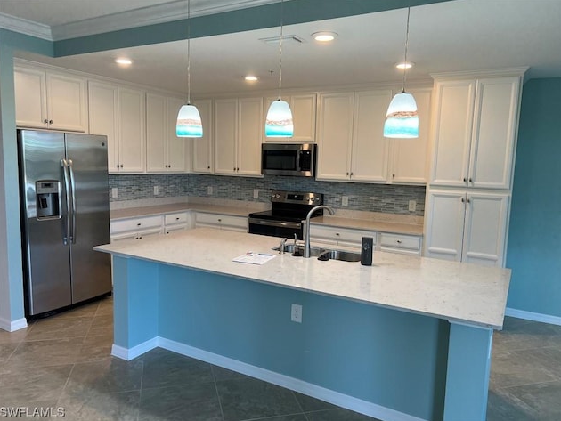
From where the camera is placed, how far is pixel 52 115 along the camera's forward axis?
3873 mm

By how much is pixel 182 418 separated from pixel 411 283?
5.11ft

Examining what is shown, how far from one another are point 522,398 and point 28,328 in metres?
3.94

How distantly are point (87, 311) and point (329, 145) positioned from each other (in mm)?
3103

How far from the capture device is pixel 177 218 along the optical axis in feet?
17.0

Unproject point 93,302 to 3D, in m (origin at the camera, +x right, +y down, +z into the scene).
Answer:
(-1.97, 0.96, 4.19)

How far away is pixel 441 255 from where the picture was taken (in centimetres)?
387

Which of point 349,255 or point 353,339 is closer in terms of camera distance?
point 353,339

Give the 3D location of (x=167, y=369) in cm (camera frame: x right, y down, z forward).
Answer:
(-82, 116, 290)

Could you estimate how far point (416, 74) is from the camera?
3.75 meters

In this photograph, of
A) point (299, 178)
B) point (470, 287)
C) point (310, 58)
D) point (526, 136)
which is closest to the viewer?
point (470, 287)

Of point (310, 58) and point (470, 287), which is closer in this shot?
point (470, 287)

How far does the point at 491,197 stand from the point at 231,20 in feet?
8.91

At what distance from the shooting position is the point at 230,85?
4.65 meters

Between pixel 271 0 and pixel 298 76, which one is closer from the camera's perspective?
pixel 271 0

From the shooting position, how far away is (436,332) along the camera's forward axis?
2.20m

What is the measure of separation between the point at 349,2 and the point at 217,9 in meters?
0.91

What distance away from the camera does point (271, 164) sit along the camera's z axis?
16.3 feet

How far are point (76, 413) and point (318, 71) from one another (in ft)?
10.7

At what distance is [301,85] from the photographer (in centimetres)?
450

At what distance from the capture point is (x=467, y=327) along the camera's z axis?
6.20 ft

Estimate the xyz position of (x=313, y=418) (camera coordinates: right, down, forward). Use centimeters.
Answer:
(19, 124, 237)

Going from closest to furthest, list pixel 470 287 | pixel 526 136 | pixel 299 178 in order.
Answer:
1. pixel 470 287
2. pixel 526 136
3. pixel 299 178
